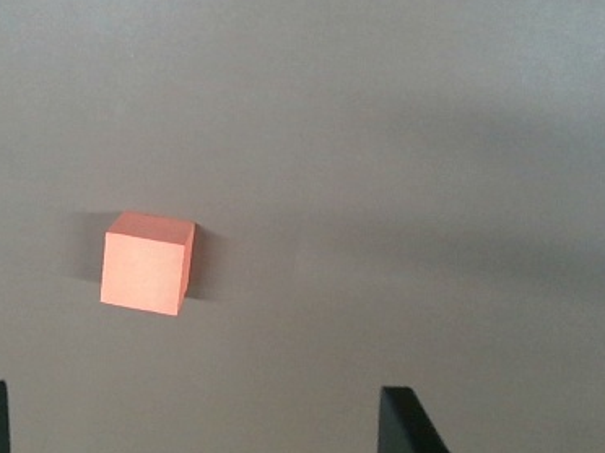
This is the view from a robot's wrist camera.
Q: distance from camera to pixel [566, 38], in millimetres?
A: 500 millimetres
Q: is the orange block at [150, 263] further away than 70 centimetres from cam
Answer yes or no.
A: No
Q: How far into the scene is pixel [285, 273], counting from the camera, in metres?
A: 0.551 metres
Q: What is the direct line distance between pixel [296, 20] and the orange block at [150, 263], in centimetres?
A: 22.2 centimetres
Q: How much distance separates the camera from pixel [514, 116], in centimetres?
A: 51.7 centimetres
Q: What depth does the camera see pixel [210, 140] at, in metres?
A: 0.512 metres
